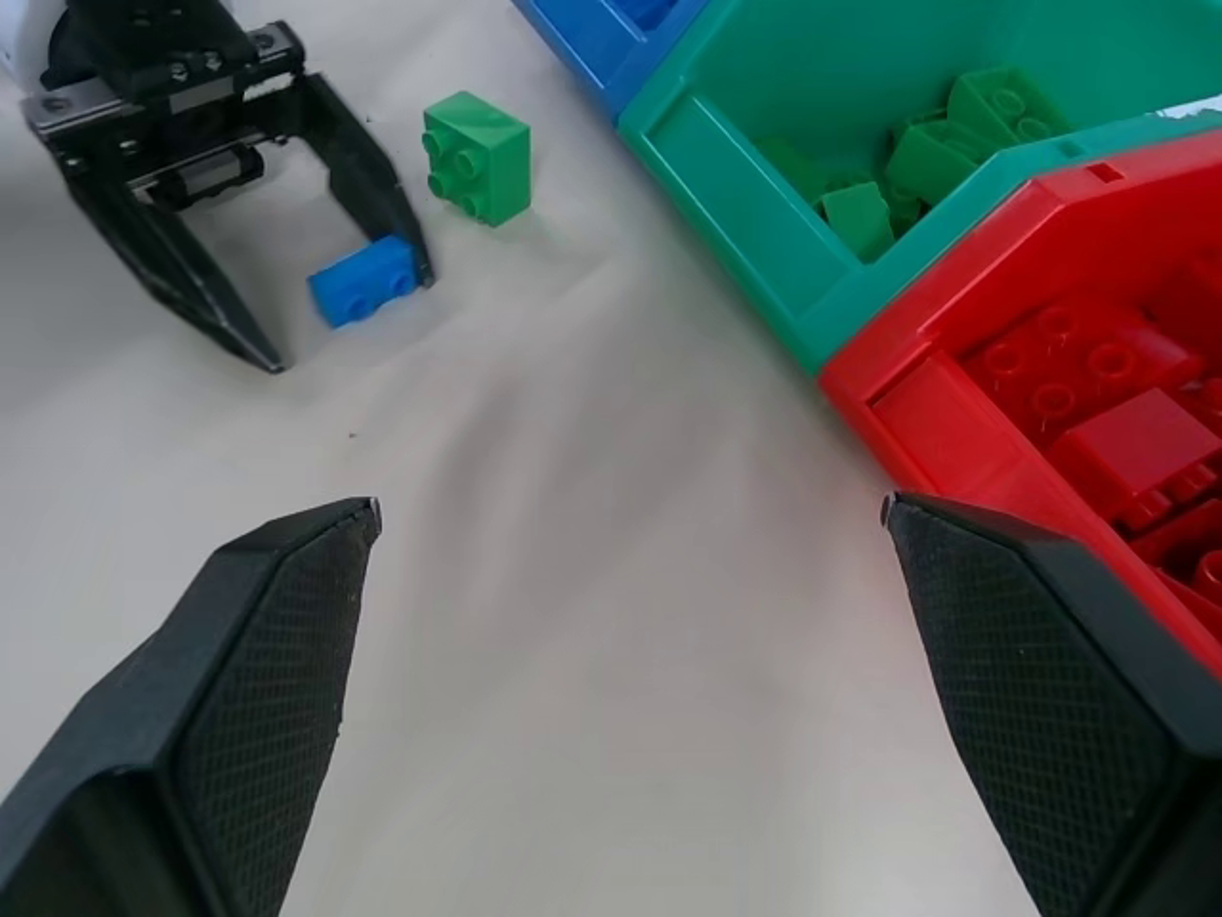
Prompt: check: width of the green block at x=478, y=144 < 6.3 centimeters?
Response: Yes.

